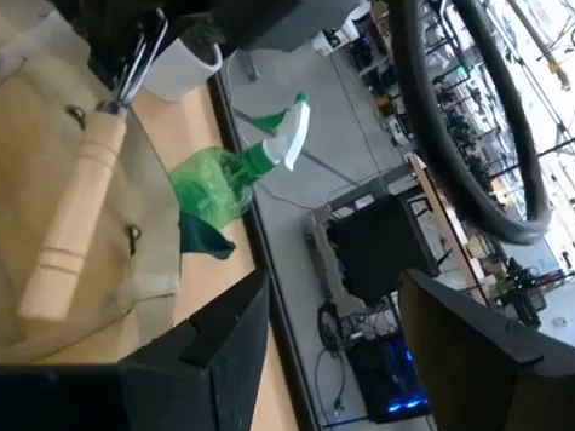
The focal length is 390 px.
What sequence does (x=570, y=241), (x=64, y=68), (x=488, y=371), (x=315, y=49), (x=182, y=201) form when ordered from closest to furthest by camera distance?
(x=488, y=371) → (x=64, y=68) → (x=182, y=201) → (x=570, y=241) → (x=315, y=49)

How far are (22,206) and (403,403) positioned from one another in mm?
2443

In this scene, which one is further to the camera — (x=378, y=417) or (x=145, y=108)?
(x=378, y=417)

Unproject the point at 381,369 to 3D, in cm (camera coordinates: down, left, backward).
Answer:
(93.3, -57.1, -234.8)

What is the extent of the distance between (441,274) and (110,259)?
260.5 cm

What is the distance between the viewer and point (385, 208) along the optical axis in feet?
8.008

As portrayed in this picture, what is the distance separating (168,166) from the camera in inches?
17.70

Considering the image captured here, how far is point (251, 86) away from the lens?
298.4cm

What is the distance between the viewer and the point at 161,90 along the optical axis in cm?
48.1

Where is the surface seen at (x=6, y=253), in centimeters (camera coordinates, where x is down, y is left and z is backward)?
(2.5, 18.4, -25.9)

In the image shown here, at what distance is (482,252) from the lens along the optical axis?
2666mm

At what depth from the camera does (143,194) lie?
20.1 centimetres

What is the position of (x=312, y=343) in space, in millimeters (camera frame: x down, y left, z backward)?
(699, -140, -2138)

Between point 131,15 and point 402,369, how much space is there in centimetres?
247.2

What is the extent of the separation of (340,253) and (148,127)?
2180 mm

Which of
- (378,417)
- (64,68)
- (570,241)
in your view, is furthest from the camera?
(570,241)

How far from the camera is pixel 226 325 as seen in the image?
72mm

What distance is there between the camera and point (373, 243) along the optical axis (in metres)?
2.439

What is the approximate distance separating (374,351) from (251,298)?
250.7 cm

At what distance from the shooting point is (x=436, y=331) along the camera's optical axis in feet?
0.270

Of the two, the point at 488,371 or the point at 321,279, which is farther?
the point at 321,279

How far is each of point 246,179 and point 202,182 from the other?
46mm

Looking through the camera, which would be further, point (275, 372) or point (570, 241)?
point (570, 241)
